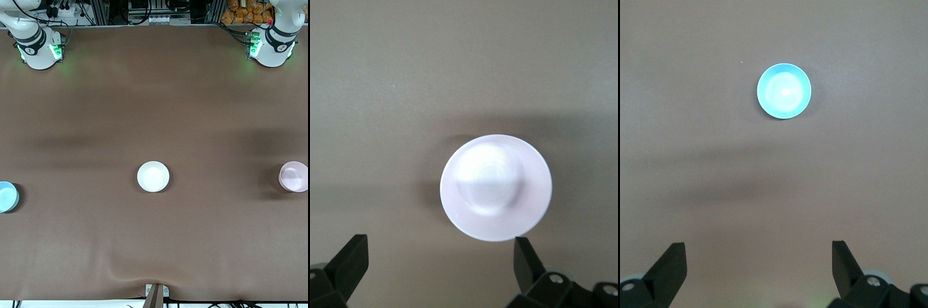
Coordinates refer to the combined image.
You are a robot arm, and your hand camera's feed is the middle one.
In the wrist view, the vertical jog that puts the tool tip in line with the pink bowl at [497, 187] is 0.011 metres up.
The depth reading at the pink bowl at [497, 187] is 0.309 metres.
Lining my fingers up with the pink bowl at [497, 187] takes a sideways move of 0.060 metres right.
